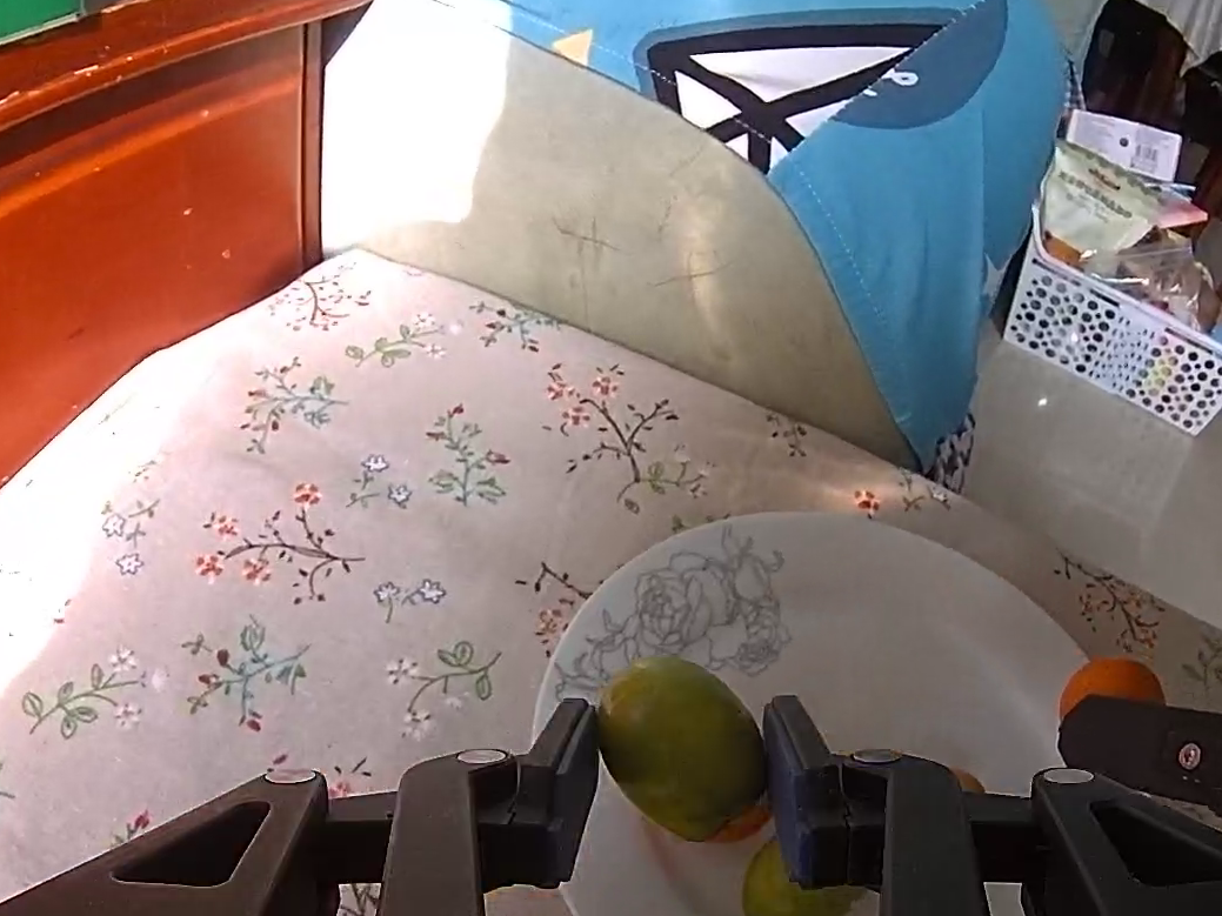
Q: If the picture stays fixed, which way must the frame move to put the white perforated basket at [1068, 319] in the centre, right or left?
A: Right.
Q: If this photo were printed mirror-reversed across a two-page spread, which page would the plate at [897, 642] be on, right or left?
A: Left.
